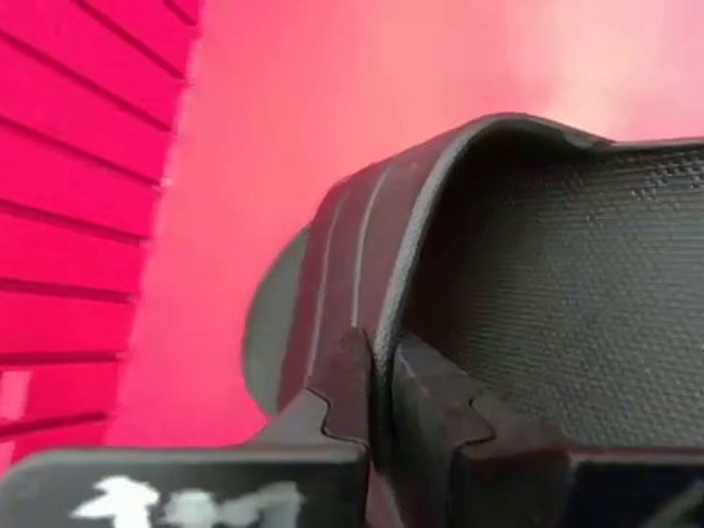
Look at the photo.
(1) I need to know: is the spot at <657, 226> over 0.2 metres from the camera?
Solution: Nope
